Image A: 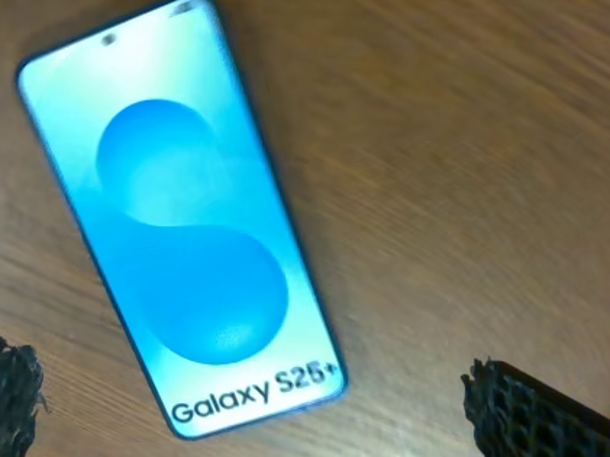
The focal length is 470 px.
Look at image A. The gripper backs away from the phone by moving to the right.
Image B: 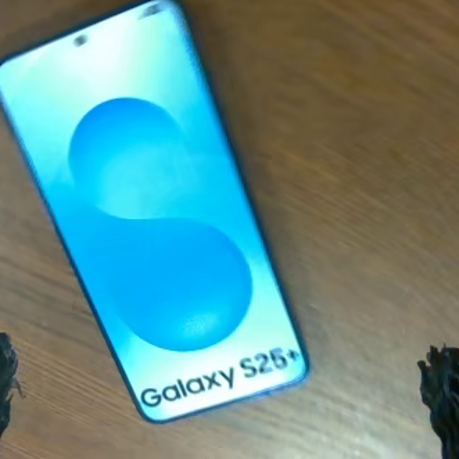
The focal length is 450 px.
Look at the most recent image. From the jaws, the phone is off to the left as seen in the photo.
